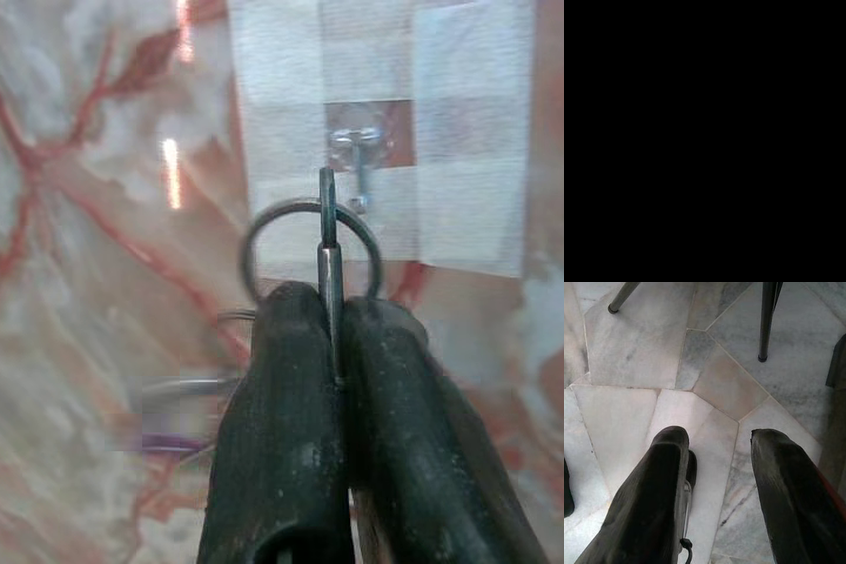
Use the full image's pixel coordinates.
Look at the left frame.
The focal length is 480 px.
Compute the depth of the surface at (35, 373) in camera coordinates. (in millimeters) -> About 317 mm.
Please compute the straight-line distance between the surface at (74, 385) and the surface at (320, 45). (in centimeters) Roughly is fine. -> About 25 cm.
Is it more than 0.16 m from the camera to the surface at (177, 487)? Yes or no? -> Yes.
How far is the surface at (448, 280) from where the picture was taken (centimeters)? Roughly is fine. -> About 17 cm.
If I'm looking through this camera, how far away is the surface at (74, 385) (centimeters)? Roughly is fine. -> About 30 cm.
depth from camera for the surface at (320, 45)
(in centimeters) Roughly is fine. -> About 16 cm.
